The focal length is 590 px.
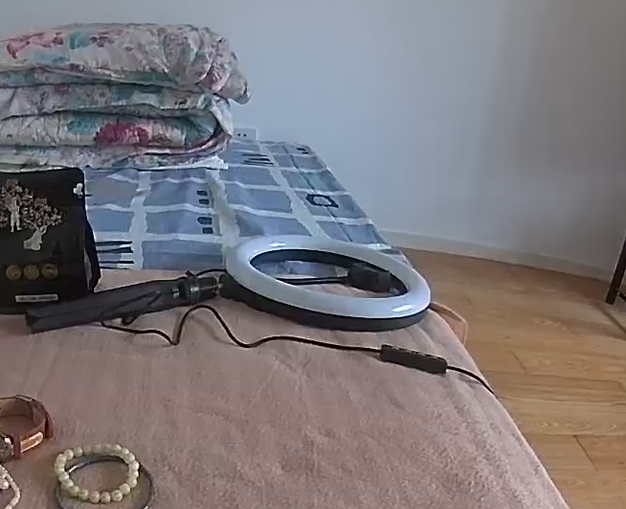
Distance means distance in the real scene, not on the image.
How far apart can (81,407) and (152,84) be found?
901 mm

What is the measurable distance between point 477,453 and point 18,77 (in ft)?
3.70

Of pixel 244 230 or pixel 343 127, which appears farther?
pixel 343 127

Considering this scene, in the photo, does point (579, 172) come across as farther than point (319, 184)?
Yes

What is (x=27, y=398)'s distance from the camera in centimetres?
41.5

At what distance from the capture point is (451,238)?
6.593 feet

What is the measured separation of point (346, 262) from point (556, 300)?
1.26m

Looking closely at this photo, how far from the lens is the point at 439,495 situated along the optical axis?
1.349 ft

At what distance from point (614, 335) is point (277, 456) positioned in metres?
1.60

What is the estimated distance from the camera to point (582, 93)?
1.89 m

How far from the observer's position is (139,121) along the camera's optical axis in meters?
1.23

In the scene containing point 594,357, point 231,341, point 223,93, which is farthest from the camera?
point 594,357

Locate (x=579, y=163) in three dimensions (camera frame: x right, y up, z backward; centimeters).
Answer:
(96.0, 37.8, -198.1)

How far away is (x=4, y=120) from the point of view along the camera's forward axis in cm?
113.2

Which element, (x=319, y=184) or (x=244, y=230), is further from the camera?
(x=319, y=184)

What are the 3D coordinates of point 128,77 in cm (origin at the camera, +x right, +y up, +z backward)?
(-36.2, 38.6, -115.6)

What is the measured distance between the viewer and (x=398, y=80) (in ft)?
5.84

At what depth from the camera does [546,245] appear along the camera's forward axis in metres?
2.09

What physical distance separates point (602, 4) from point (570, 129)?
498mm

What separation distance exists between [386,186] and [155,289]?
4.517ft

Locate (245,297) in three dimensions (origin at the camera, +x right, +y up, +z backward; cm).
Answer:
(-7.5, -4.8, -65.6)

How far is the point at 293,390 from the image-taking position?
0.51 metres

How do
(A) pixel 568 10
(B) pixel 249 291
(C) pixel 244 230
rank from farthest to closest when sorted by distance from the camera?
(A) pixel 568 10
(C) pixel 244 230
(B) pixel 249 291
